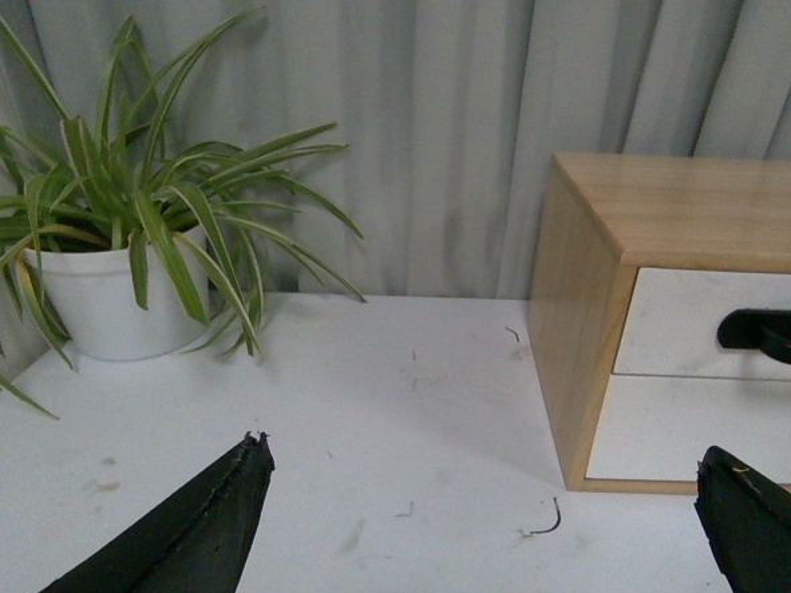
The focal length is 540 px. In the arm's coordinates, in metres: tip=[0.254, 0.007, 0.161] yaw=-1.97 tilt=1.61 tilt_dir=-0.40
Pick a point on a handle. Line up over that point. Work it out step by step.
Handle: pixel (790, 336)
Spot straight below the gripper: below the picture
Offset right in the picture ≈ 0.220 m
Offset up in the picture ≈ 0.208 m
Picture right, in the arm's axes = (cos(yaw), sin(yaw)) = (cos(-1.97), sin(-1.97)) = (-0.389, -0.921)
Picture up, in the arm's axes = (-sin(yaw), cos(yaw)) = (0.921, -0.389)
Move = offset right × picture right + offset up × picture up = 0.220 × (-0.389, -0.921) + 0.208 × (0.921, -0.389) = (0.106, -0.284) m
Target = tip + move = (0.254, 0.007) + (0.106, -0.284) = (0.360, -0.277) m
Distance to move = √(0.106² + (-0.284)²) = 0.303 m
Already lined up (within 0.02 m)? 0.303 ≥ 0.02, so no
